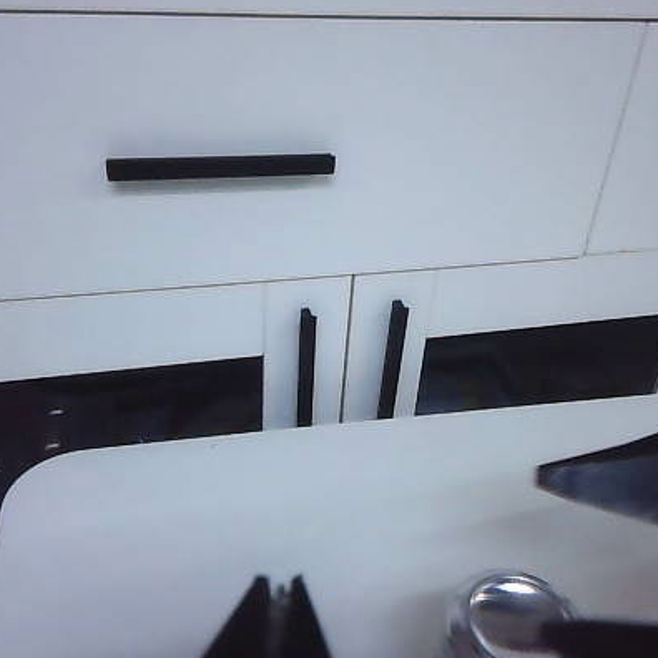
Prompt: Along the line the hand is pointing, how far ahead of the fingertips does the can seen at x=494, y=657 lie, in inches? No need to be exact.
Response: Around 6 in to go.

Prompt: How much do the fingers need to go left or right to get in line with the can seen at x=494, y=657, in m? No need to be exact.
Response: 0.07 m to the right.

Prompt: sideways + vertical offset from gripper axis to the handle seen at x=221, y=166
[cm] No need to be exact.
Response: Move 8 cm to the left and 8 cm down.

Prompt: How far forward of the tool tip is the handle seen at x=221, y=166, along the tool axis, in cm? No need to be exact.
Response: About 41 cm.

